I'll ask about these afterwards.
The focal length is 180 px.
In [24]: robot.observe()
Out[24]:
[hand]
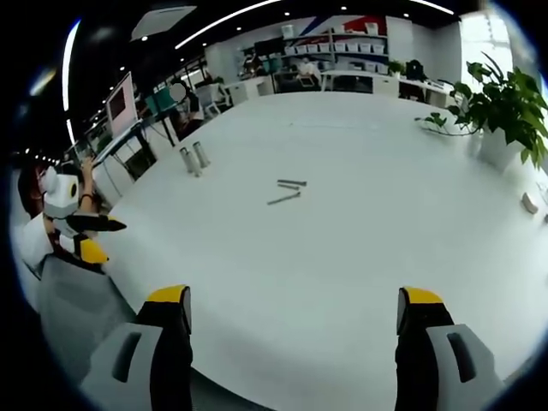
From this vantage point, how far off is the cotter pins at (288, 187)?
12 inches
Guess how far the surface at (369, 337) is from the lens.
5 inches
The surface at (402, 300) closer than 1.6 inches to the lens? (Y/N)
N
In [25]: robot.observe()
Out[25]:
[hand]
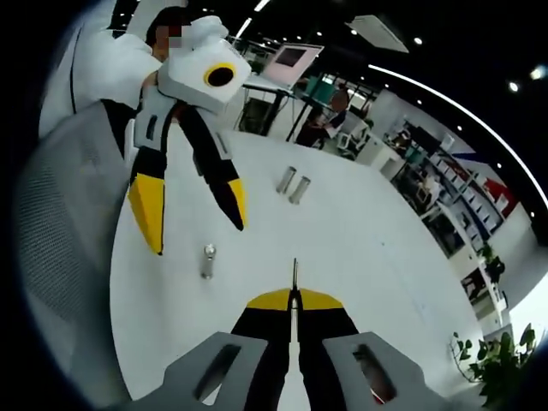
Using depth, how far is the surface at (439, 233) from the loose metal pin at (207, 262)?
164 inches
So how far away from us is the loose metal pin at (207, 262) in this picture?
7 inches
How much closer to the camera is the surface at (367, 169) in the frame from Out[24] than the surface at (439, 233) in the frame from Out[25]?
95 inches
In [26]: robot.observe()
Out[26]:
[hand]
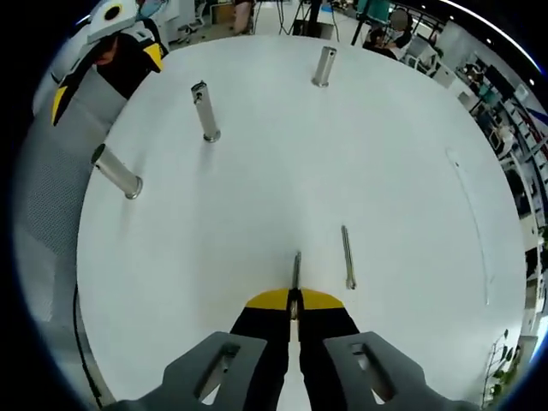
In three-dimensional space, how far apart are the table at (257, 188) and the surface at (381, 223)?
5 inches
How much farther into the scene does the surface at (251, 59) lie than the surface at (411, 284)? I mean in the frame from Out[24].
115 inches
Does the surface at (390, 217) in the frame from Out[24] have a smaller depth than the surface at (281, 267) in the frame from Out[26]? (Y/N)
N
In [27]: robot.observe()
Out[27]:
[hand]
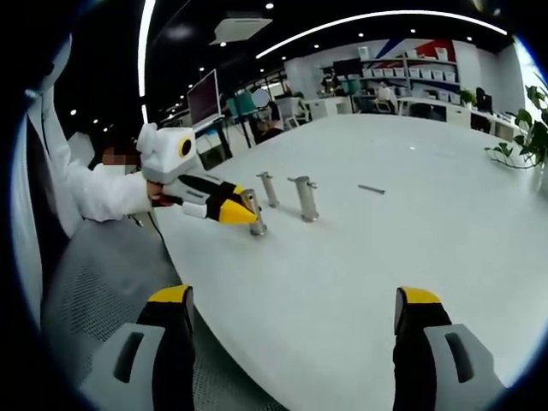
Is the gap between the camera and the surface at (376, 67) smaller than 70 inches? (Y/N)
N
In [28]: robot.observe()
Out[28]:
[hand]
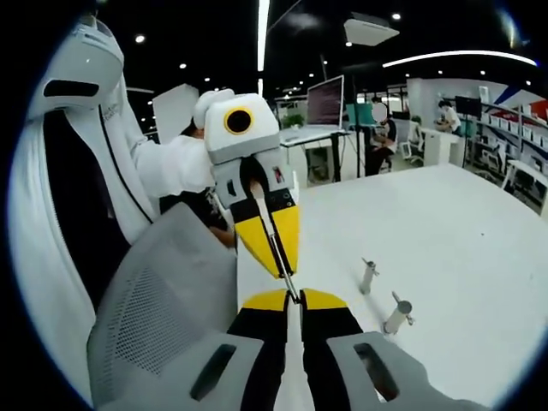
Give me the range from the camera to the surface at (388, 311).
8 inches
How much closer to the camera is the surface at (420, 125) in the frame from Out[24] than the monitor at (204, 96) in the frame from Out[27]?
12 inches
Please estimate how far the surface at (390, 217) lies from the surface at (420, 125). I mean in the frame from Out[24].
17 inches
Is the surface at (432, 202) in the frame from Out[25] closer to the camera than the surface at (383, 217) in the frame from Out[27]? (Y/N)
N
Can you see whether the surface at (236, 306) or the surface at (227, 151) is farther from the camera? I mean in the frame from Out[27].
The surface at (227, 151)
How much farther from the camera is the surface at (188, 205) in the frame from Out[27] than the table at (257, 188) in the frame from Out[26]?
2 inches
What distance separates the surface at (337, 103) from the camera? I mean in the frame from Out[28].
25 inches
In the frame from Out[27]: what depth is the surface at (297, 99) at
117 inches
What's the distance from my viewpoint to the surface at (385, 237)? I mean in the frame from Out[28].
14 inches
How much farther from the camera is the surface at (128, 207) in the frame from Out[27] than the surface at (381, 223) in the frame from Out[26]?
2 inches
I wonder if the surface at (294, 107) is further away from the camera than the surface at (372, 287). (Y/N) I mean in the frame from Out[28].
Y
